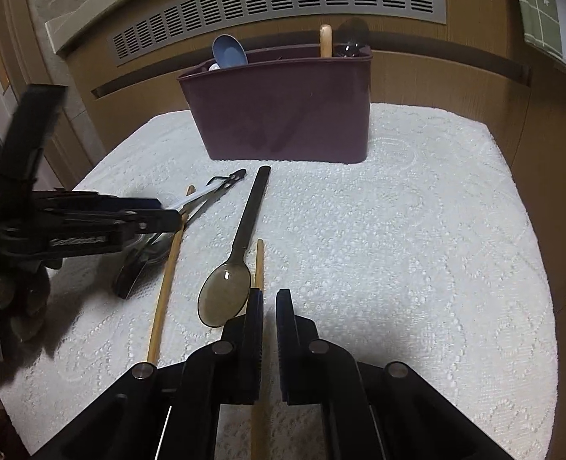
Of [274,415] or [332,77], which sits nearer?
[274,415]

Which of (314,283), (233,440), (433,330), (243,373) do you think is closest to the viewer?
(243,373)

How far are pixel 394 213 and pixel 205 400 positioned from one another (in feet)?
0.599

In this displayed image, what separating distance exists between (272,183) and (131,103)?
455 mm

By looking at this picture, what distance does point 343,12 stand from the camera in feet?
0.795

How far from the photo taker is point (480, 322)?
0.395 feet

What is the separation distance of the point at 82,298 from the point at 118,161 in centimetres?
24.9

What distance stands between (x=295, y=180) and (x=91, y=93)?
0.614m

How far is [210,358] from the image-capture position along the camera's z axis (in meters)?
0.070

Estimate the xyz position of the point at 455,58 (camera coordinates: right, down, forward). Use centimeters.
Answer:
(24.0, -23.2, 23.7)

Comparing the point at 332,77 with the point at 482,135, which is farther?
the point at 482,135

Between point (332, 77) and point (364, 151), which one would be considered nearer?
point (332, 77)

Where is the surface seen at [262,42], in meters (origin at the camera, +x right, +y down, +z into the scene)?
(-0.027, -0.277, 0.311)

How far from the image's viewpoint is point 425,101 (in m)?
0.297

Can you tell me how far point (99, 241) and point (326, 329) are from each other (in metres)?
0.148

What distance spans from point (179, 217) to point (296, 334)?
148mm

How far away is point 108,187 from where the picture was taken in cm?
29.1

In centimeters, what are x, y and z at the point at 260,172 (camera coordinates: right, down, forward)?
(-2.2, -5.5, 24.5)

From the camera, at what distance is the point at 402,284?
0.150 metres

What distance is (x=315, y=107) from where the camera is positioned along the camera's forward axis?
20.6 cm

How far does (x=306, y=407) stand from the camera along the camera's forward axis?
0.365 feet

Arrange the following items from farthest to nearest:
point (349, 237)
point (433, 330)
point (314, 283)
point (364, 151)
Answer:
point (364, 151) → point (349, 237) → point (314, 283) → point (433, 330)

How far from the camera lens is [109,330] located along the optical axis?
15.2 cm
